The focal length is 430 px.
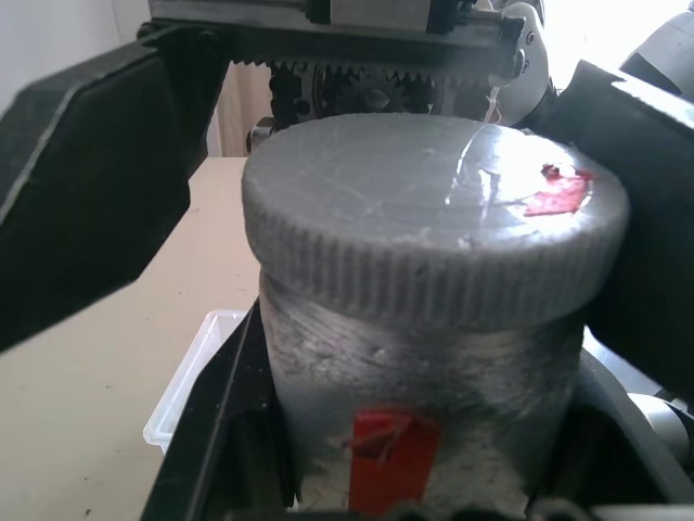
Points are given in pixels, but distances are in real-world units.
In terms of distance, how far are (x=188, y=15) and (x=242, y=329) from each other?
0.191 feet

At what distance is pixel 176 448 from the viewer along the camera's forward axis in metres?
0.056

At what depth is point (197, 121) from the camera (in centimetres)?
7.8

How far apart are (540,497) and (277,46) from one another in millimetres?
94

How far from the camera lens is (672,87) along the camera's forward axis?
0.794 ft

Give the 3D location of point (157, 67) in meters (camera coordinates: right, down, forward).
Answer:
(-0.029, -0.030, 0.065)

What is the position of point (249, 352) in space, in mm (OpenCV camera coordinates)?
(-15, 14, 68)

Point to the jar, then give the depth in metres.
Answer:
(418,407), 0.055 metres

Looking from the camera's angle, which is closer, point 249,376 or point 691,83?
point 249,376

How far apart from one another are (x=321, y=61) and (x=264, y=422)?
0.068 metres

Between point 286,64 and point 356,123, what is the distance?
3.2cm

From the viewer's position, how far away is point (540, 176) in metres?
0.059

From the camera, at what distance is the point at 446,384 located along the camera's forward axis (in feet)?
0.177

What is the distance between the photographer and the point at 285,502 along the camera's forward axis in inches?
2.65

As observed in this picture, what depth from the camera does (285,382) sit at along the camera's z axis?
6.0 centimetres

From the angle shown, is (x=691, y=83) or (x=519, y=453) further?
(x=691, y=83)

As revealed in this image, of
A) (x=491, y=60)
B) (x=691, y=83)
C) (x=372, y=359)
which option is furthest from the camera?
(x=691, y=83)

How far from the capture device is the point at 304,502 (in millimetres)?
69
